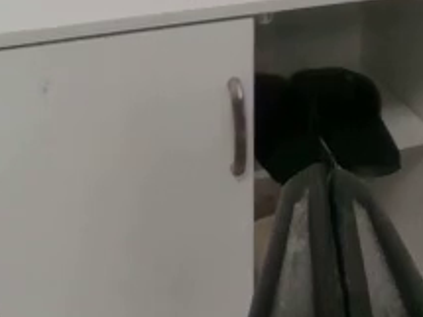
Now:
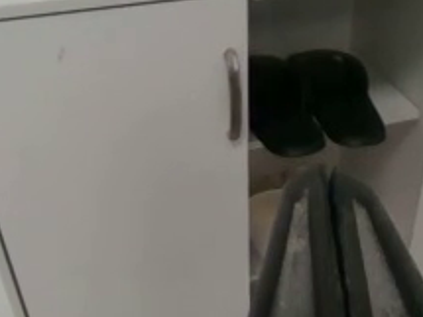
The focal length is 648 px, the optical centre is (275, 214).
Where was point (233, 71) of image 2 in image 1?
[237, 100]
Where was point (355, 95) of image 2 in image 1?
[367, 123]
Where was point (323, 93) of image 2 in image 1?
[333, 115]
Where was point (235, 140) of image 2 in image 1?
[239, 175]
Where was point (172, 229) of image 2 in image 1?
[170, 268]
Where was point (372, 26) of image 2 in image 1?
[384, 41]
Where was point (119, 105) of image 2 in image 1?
[111, 140]
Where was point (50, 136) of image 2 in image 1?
[34, 176]
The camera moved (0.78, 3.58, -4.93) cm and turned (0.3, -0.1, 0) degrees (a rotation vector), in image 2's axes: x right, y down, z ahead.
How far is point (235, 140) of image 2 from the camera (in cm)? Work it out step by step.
In image 1: (239, 175)
Lens distortion: small
Without the rotation = (239, 175) rotated by (-0.3, 0.1, 0) degrees = (240, 178)
Shift in y = 178 - 140 = 38 px
Pixels from centre = 178 - 214 = -36 px
Depth = (focal length · move down - pixels from centre · move ahead) / shift = (648 · 3.58 - (-36) · (-4.93)) / 38 = (2319.84 - 177.48) / 38 = 2142.36 / 38 = 56.4 cm
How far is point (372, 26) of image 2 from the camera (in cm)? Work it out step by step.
In image 1: (384, 41)
Lens distortion: small
Without the rotation = (384, 41) rotated by (-0.3, 0.1, 0) degrees = (385, 45)
Shift in y = 45 - 26 = 19 px
Pixels from centre = 45 - 214 = -169 px
Depth = (focal length · move down - pixels from centre · move ahead) / shift = (648 · 3.58 - (-169) · (-4.93)) / 19 = (2319.84 - 833.17) / 19 = 1486.67 / 19 = 78.2 cm
